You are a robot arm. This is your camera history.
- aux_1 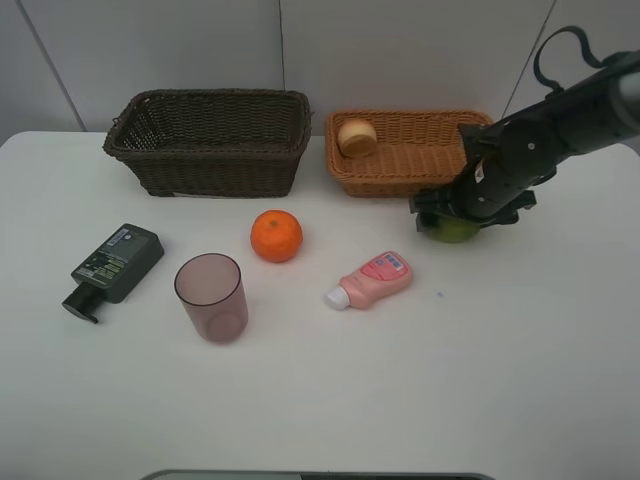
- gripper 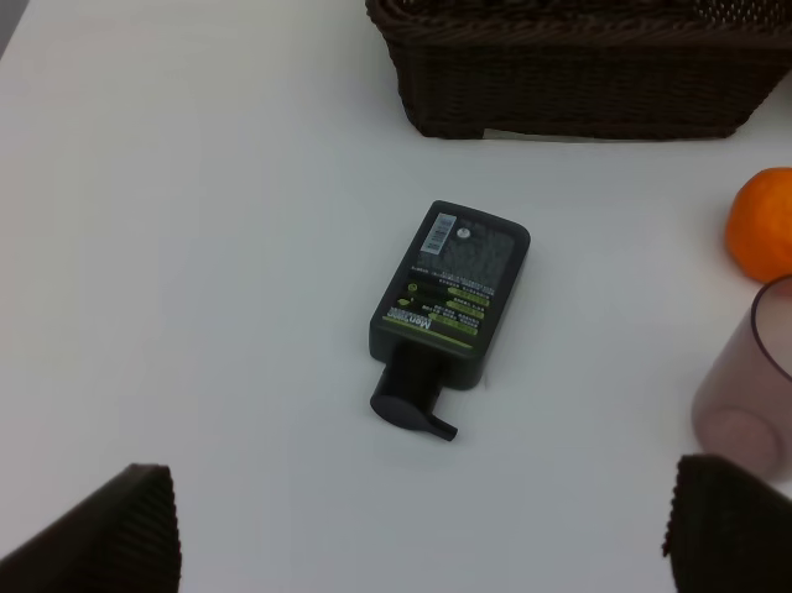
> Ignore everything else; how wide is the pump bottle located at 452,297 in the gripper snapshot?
approx. 65 mm
